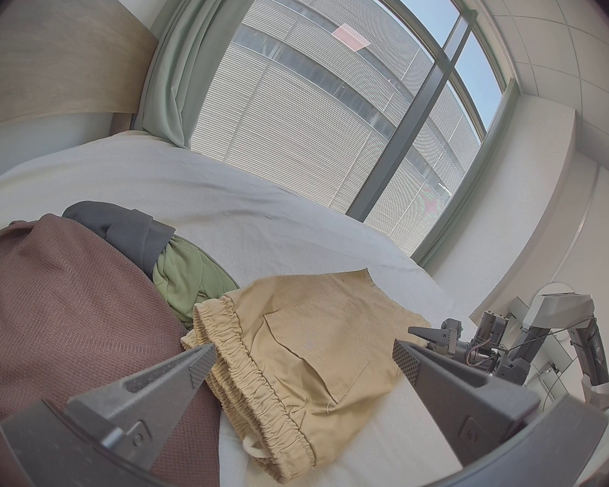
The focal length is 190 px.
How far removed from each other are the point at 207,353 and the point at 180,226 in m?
0.293

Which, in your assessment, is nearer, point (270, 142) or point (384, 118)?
point (270, 142)

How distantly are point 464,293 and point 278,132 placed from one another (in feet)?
7.101

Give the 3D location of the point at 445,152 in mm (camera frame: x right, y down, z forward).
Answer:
(1349, -877, 1466)

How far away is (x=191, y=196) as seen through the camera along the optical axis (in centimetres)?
40.7

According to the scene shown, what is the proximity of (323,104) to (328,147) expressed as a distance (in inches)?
11.32

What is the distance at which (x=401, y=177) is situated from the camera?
1464 mm

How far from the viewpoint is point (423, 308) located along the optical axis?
1.867ft

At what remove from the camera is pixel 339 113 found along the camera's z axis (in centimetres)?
112.0

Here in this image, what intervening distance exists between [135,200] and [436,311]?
94.3 centimetres

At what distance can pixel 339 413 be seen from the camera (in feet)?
0.429

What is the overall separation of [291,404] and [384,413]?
0.165 meters

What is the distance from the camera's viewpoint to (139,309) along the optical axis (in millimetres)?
126

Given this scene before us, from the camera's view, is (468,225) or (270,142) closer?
(270,142)

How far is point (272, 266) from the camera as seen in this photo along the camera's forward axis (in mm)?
352

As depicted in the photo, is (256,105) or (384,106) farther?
(384,106)

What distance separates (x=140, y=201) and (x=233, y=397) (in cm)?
36.6

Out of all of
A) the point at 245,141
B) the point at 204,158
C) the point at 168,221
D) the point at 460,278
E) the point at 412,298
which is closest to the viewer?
the point at 168,221

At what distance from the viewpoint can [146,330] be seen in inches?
4.65

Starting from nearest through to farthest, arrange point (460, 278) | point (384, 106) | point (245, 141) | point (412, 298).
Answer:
point (412, 298) < point (245, 141) < point (384, 106) < point (460, 278)

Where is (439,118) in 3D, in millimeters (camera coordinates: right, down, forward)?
(1185, -1105, 1271)

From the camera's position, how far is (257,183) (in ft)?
2.795

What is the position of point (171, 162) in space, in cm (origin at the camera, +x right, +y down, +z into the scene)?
(-44.8, -27.8, 53.4)
